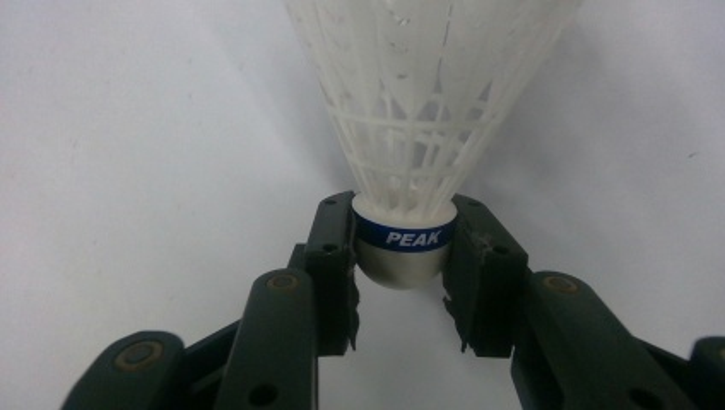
depth of the spot at pixel (633,144)
11.7 cm
Length of the straight line joining the spot at pixel (190,202) and the spot at pixel (667,216)?
15.8 cm
Which is further into the scene, the spot at pixel (667,216) or the spot at pixel (419,260)?
the spot at pixel (667,216)
Can you tell how far the spot at pixel (190,202) is from the camera?
12.2 cm
The spot at pixel (156,115) is how far from the camera?
11.6 cm
need distance the spot at pixel (633,144) to the spot at pixel (156,115)
15.1 cm
Could you estimate how far the spot at pixel (24,156) is from the camera?
11.9 cm
